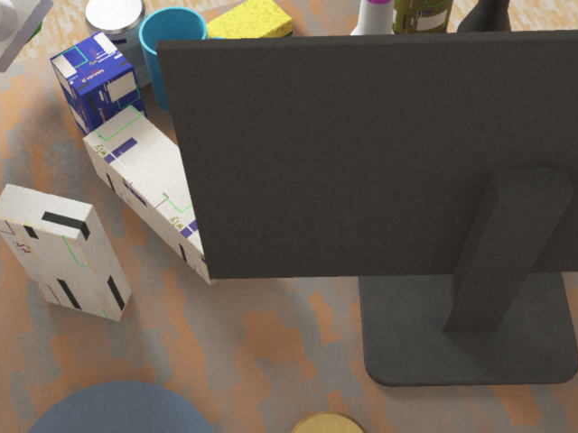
Next, the distance between the monitor at (428, 181) and the box at (149, 180). (Unit: cm) Return JSON. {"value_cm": 34.4}
Check whether the distance from the camera to point (60, 179) is below 48 cm. Return JSON. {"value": false}
Is point (116, 266) nearer to the camera than the monitor at (428, 181), or the other way round? Return JSON. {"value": "monitor at (428, 181)"}
How far does the box at (149, 180) lie from the point of view of this shot? (Unit: cm) Return JSON. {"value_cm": 83.4}
